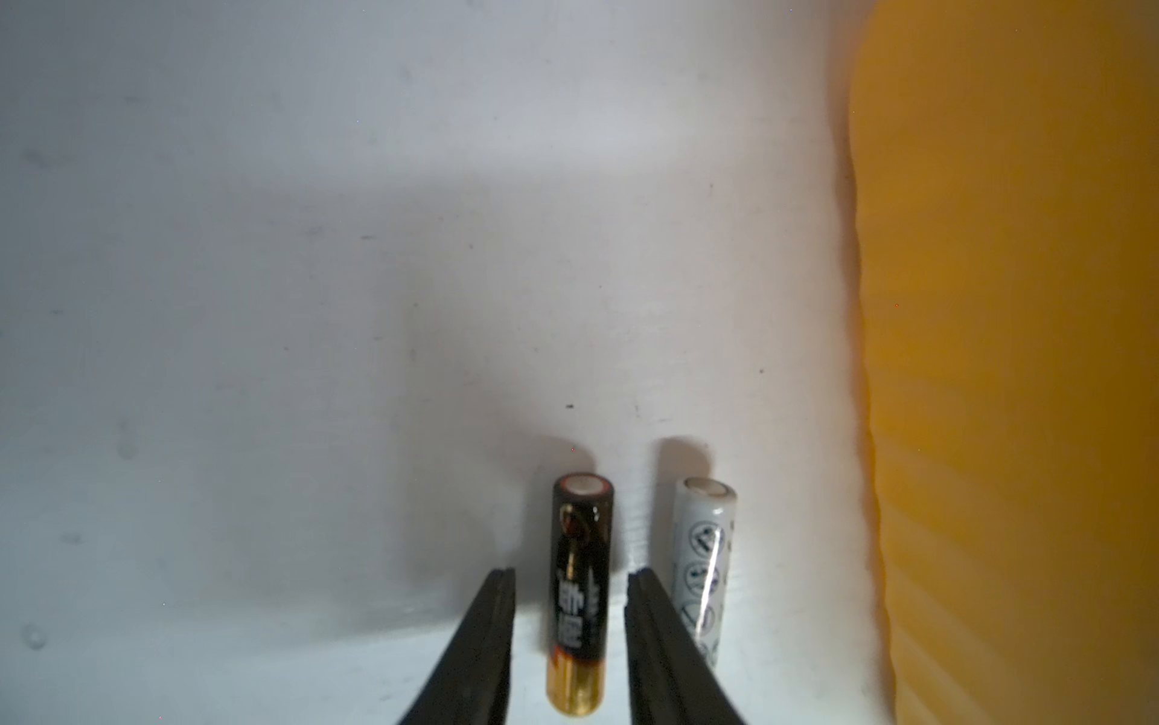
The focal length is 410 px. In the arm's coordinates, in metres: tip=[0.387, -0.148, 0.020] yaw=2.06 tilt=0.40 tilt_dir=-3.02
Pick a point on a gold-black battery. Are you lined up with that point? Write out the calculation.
Gold-black battery: pixel (581, 494)
Going straight down, the gripper lands at: (574, 586)
Offset right in the picture ~ 0.001 m
Offset up in the picture ~ 0.023 m
Picture right, in the arm's axes = (cos(yaw), sin(yaw)) = (cos(2.06), sin(2.06)) = (-0.470, 0.883)
Picture up, in the arm's axes = (-sin(yaw), cos(yaw)) = (-0.883, -0.470)
Move = offset right * picture right + offset up * picture up = 0.001 * (-0.470, 0.883) + 0.023 * (-0.883, -0.470) = (-0.021, -0.010) m
New position = tip + move = (0.387, -0.148) + (-0.021, -0.010) = (0.366, -0.158) m
Distance to move = sqrt((-0.021)**2 + (-0.010)**2) = 0.023 m
Lined up (within 0.02 m)? 0.023 >= 0.02, so no
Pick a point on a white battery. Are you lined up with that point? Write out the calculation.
White battery: pixel (706, 499)
Going straight down, the gripper lands at: (574, 586)
Offset right in the picture ~ 0.028 m
Offset up in the picture ~ 0.021 m
Picture right, in the arm's axes = (cos(yaw), sin(yaw)) = (cos(2.06), sin(2.06)) = (-0.470, 0.883)
Picture up, in the arm's axes = (-sin(yaw), cos(yaw)) = (-0.883, -0.470)
Move = offset right * picture right + offset up * picture up = 0.028 * (-0.470, 0.883) + 0.021 * (-0.883, -0.470) = (-0.032, 0.015) m
New position = tip + move = (0.387, -0.148) + (-0.032, 0.015) = (0.355, -0.133) m
Distance to move = sqrt((-0.032)**2 + 0.015**2) = 0.035 m
Lined up (within 0.02 m)? 0.035 >= 0.02, so no
